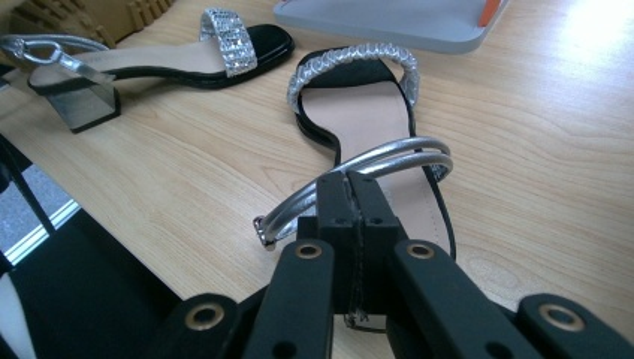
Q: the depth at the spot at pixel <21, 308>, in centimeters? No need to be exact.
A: ~28 centimeters
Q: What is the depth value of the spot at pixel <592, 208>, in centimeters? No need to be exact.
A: ~18 centimeters
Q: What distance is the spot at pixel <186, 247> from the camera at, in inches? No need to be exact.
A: ~8 inches
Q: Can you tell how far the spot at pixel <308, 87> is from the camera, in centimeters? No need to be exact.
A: ~27 centimeters
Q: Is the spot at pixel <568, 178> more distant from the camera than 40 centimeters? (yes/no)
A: no
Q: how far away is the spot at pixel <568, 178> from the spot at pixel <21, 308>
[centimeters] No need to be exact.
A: ~43 centimeters
